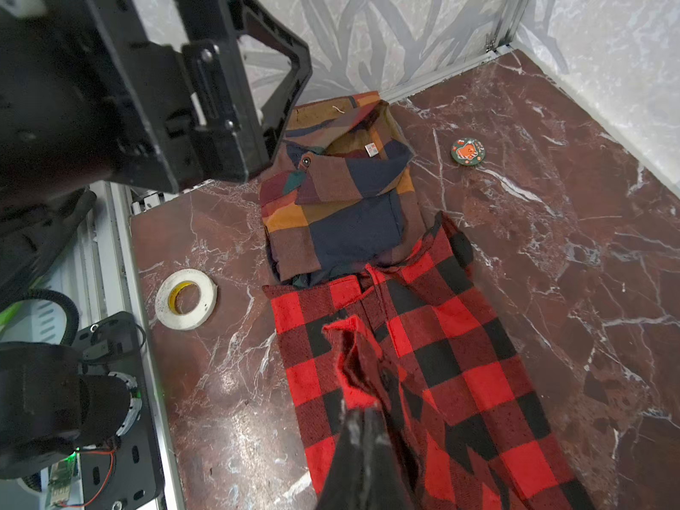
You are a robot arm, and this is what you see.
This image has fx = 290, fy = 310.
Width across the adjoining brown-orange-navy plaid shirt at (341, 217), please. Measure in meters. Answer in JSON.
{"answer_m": 0.205}
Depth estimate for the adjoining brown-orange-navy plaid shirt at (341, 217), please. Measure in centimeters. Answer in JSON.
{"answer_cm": 36.5}
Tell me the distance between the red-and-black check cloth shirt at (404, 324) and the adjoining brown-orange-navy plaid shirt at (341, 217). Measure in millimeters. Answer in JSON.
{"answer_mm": 145}
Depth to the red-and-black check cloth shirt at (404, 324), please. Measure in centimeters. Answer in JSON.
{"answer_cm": 31.5}
